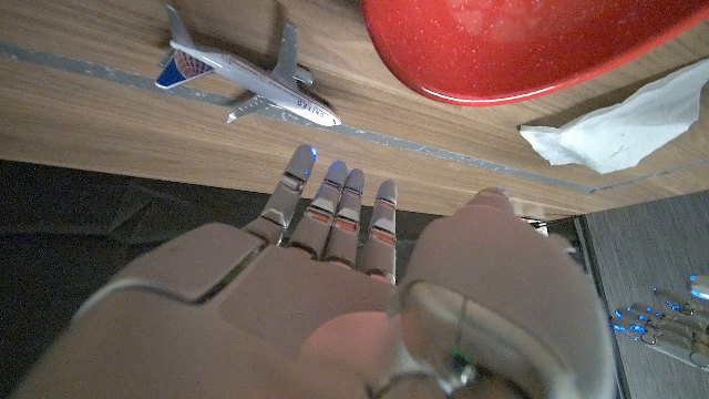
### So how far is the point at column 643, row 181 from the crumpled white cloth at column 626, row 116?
The distance is about 31.4 centimeters.

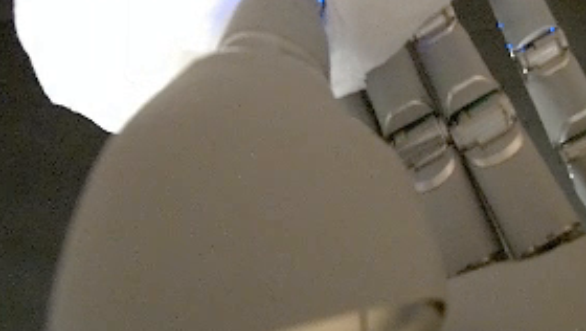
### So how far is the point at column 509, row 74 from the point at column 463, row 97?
The distance is about 42.5 centimeters.

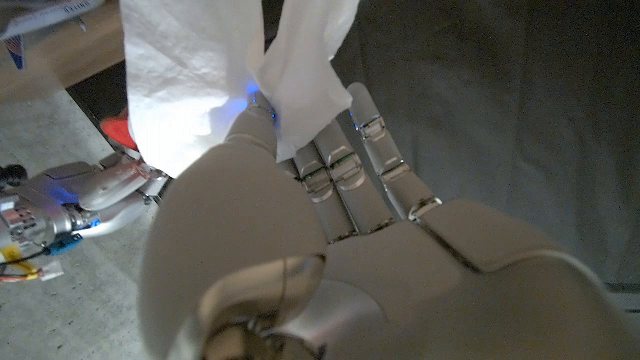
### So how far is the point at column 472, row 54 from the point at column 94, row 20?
The distance is about 65.0 centimeters.

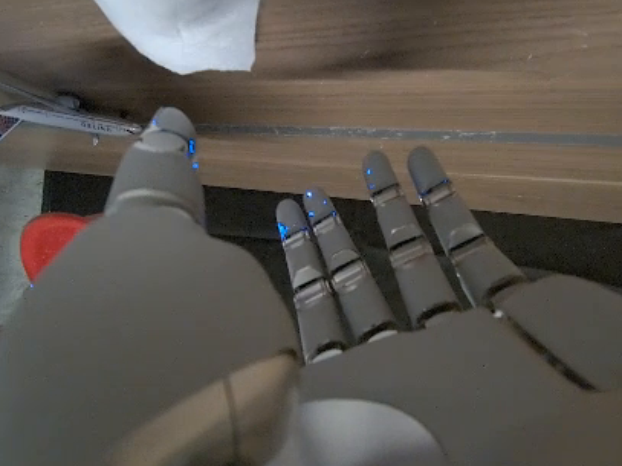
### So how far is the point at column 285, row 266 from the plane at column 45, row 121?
The distance is about 35.3 centimeters.

